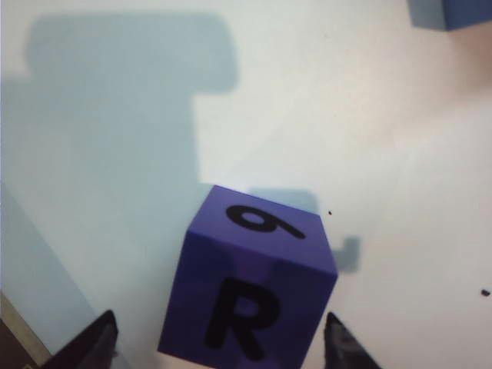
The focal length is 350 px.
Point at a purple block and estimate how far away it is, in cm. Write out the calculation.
Position in the image: (255, 278)
Endpoints: (178, 266), (324, 308)
Apparent size = √((324 − 178)² + (308 − 266)²) = 152 px
Physical size ≈ 5.0 cm
Distance from the camera = focal length × physical size / apparent size = 350 × 5.0 / 152 = 11.5 cm
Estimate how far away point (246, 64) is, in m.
0.142
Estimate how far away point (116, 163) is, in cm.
15.9
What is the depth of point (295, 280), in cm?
11.2
